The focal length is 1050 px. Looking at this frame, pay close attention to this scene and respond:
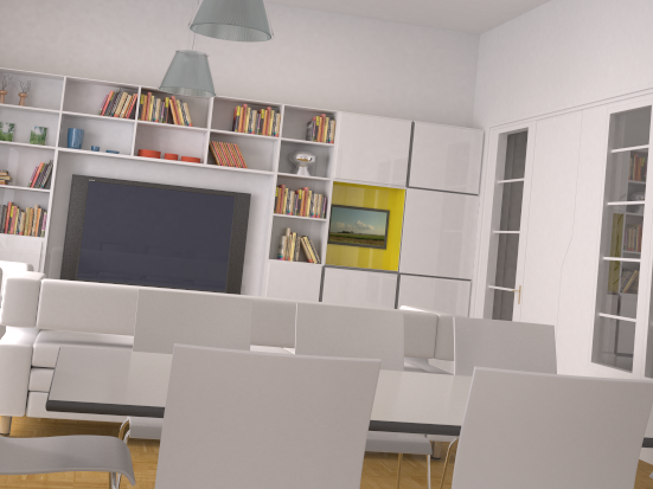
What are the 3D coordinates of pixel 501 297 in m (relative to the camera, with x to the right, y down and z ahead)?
(1.69, 0.51, 10.16)

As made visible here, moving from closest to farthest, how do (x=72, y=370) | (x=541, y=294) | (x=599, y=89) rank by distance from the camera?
1. (x=72, y=370)
2. (x=599, y=89)
3. (x=541, y=294)

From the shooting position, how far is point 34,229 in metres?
9.43

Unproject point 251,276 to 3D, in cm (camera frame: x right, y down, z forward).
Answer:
(-71, 30, 1008)

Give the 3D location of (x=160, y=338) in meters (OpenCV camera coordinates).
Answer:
(-0.67, 0.38, 4.30)

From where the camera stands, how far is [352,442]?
248cm

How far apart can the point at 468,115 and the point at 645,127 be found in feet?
11.2

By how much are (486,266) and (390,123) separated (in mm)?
1637

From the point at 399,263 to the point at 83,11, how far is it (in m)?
3.83

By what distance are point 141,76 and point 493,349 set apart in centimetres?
617

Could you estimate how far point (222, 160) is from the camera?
9.76 metres

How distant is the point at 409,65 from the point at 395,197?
53.0 inches

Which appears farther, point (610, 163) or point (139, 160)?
point (139, 160)

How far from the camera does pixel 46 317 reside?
224 inches

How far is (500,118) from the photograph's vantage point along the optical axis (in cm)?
989

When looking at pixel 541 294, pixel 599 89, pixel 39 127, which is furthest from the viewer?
pixel 39 127

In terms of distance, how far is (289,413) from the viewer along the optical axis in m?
2.40

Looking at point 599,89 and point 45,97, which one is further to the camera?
point 45,97

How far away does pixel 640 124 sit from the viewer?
7.40 meters

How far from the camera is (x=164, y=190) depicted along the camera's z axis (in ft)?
32.2

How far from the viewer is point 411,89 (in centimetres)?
1049

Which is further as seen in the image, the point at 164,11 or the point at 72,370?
the point at 164,11

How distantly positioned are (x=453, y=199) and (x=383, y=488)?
516 cm
